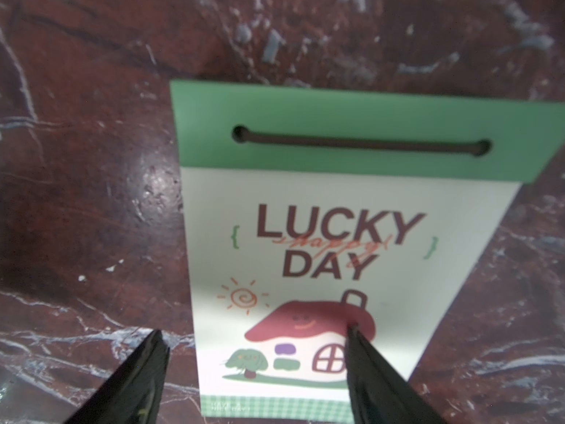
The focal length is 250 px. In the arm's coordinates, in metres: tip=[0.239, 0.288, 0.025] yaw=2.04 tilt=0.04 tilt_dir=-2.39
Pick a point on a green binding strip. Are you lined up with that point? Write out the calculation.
Green binding strip: at (527, 130)
Spot straight below the gripper: (255, 320)
Error right in the image ≈ 0.078 m
Error up in the image ≈ 0.074 m
Image right, in the arm's axes = (cos(yaw), sin(yaw)) = (cos(2.04), sin(2.04)) = (-0.452, 0.892)
Image up, in the arm's axes = (-sin(yaw), cos(yaw)) = (-0.892, -0.452)
Move = error right · image right + error up · image up = 0.078 · (-0.452, 0.892) + 0.074 · (-0.892, -0.452) = (-0.101, 0.036) m
Goal = tip + move = (0.239, 0.288) + (-0.101, 0.036) = (0.138, 0.324) m
Length of the move = √((-0.101)² + 0.036²) = 0.107 m
Lined up (within 0.02 m)? 0.107 ≥ 0.02, so no
